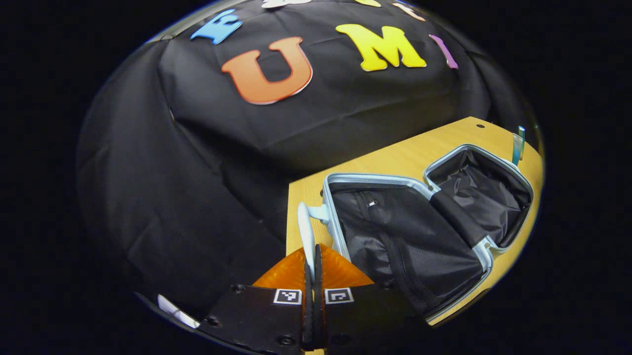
Find the distance between pixel (420,107) and the camera.
Options: 2 inches | 9 inches | 4 inches | 18 inches
Answer: 18 inches
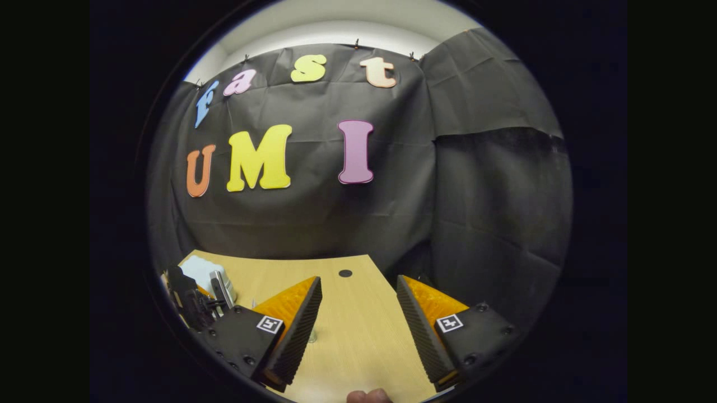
Find the distance between pixel (385,197) and the camera.
Options: 71 inches | 15 inches | 155 inches | 33 inches
Answer: 33 inches
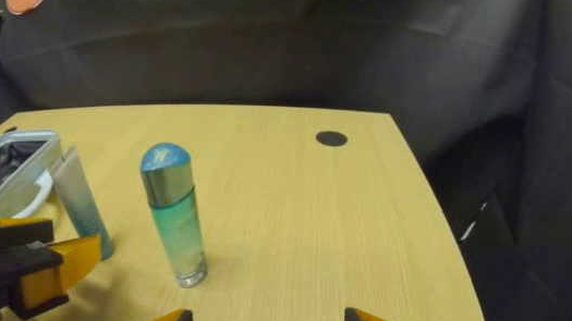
Find the distance between pixel (148,264) and the camera.
Options: 84 inches | 26 inches | 47 inches | 15 inches
Answer: 15 inches
